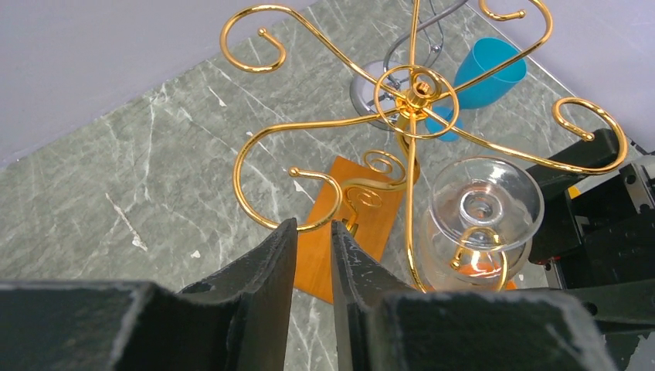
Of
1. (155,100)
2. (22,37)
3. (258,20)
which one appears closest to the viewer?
(22,37)

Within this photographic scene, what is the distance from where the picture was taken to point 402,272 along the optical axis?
0.504 metres

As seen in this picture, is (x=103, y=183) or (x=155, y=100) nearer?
(x=103, y=183)

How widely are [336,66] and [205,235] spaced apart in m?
0.387

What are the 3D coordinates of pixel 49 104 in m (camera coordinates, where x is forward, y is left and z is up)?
(0.450, 0.379, 0.113)

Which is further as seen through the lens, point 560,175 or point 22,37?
point 22,37

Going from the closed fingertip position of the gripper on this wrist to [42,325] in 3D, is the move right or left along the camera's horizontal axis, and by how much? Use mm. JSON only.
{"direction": "left", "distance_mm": 21}

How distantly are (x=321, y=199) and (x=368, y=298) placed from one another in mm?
438

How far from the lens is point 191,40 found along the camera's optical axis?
54.0cm

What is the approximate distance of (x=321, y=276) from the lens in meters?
0.469

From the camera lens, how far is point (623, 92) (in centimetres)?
69.1

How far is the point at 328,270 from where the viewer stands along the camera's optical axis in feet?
1.488

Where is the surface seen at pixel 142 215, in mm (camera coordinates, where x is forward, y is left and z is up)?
(469, 261, -39)

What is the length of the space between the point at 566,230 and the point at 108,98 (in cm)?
59.9

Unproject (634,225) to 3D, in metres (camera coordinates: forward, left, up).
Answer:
(0.195, -0.182, -0.022)

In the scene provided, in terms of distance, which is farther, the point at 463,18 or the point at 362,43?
the point at 463,18

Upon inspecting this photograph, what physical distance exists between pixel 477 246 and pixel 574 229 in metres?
0.107

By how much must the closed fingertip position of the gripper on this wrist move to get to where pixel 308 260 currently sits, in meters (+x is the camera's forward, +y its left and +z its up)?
(0.320, 0.019, -0.085)

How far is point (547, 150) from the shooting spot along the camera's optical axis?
2.109 ft

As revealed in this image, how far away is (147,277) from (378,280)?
45.0 centimetres

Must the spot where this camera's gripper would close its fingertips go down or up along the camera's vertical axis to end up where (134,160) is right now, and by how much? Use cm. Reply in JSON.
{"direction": "up", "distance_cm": 5.8}

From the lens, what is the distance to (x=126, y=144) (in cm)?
50.3

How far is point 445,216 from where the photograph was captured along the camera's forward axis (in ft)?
0.604

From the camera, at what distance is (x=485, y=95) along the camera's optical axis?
49.2 centimetres

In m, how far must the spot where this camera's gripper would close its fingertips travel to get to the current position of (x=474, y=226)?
0.090

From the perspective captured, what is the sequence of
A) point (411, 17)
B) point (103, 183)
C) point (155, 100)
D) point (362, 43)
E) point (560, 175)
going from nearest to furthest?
point (560, 175), point (103, 183), point (155, 100), point (362, 43), point (411, 17)

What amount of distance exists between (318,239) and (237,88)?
0.980 ft
